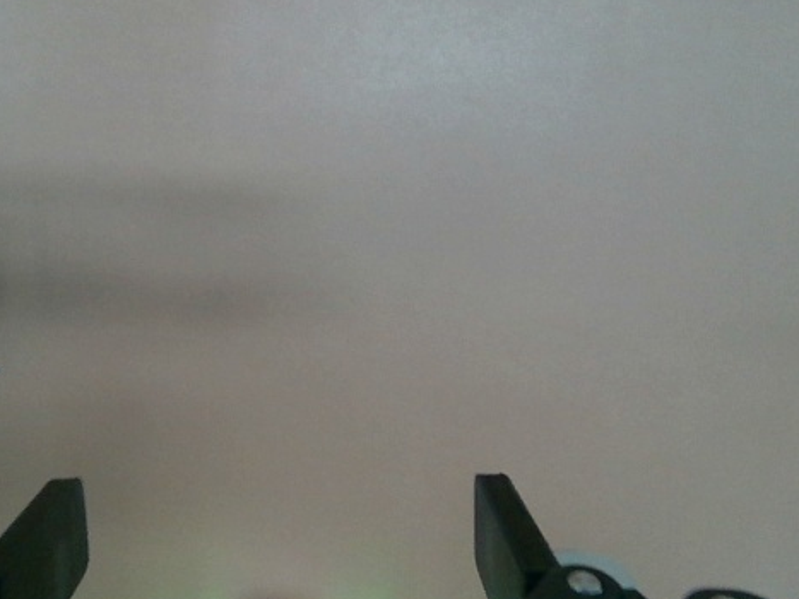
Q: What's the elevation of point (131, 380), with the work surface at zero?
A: 0.0 cm
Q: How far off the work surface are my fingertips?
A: 46.7 cm
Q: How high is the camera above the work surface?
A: 61.5 cm
